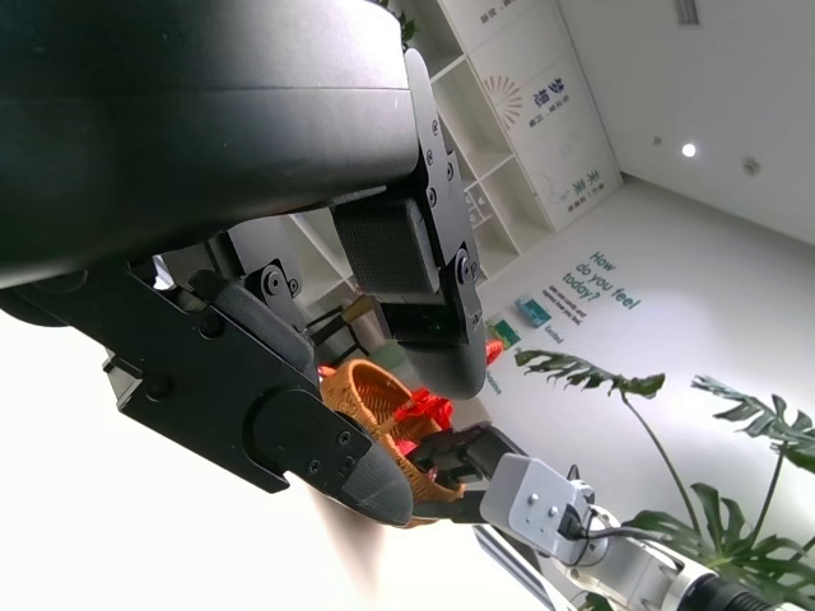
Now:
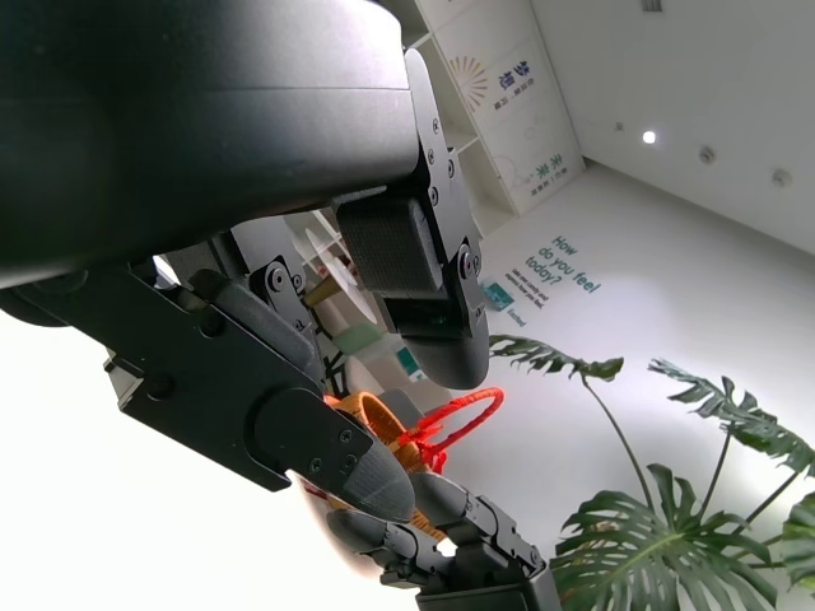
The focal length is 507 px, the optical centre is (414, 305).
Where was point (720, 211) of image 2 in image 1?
[766, 224]
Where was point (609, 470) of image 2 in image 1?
[650, 489]
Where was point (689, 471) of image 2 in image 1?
[737, 492]
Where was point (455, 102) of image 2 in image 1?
[489, 121]
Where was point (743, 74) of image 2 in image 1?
[787, 82]
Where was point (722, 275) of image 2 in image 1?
[770, 290]
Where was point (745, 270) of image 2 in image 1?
[795, 284]
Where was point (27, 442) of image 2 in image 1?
[86, 419]
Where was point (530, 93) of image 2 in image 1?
[565, 110]
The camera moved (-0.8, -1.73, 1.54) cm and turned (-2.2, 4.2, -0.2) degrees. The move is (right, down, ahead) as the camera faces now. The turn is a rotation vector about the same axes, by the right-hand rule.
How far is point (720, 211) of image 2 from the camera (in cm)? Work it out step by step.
Same point in image 1: (766, 224)
Lens distortion: small
Without the rotation = (766, 224) rotated by (2.2, -4.2, 0.2) degrees = (716, 209)
Parallax in x = 716 - 720 = -4 px, too small to triangulate
Estimated depth ~ 340.7 cm
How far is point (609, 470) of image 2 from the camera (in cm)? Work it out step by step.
Same point in image 1: (650, 489)
Lens distortion: small
Without the rotation = (650, 489) rotated by (2.2, -4.2, 0.2) degrees = (603, 463)
Parallax in y = 463 - 470 = -7 px, too small to triangulate
Estimated depth ~ 270.0 cm
